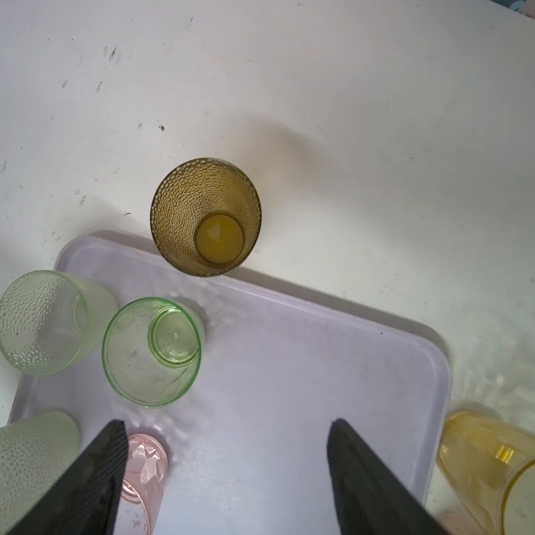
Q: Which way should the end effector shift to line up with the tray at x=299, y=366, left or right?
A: right
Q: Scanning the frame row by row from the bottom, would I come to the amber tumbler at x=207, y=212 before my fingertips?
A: no
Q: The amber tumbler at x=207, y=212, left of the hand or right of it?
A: left
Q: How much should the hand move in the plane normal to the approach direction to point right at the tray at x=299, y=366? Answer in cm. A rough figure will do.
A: right: 7 / down: 12
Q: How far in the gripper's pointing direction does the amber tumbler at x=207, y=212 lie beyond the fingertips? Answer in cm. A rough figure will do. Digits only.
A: 22
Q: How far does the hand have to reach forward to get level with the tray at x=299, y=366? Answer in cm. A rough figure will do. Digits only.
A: 15
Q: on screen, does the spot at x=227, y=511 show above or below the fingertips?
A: below
